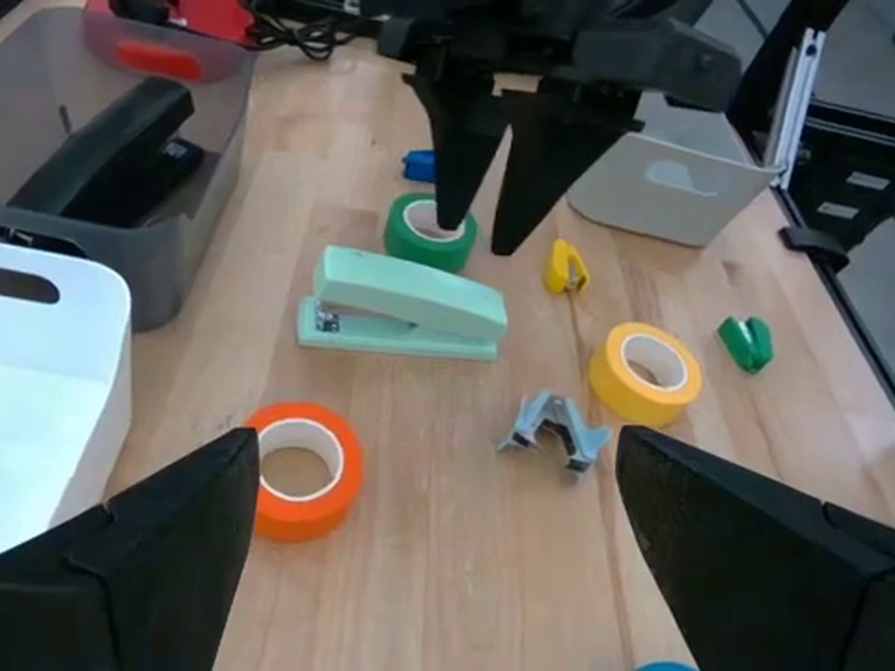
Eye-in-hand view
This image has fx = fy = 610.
Query: If a vertical line swept across the image from right to left, which would it hit last: the mint-green stapler at pixel (403, 308) or the yellow tape at pixel (649, 366)? Return JSON.
Result: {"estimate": "the mint-green stapler"}
Query: If this photo were placed immediately to the left of another photo, would the yellow tape at pixel (649, 366) be closer to the join than to this photo's outer edge? Return JSON.
Result: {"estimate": "yes"}
Query: Along the camera's left-right direction, which way would the grey-blue stapler remover at pixel (560, 429) have to move to get farther from the mint-green stapler at pixel (403, 308): left or right? Return JSON.
Result: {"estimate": "right"}
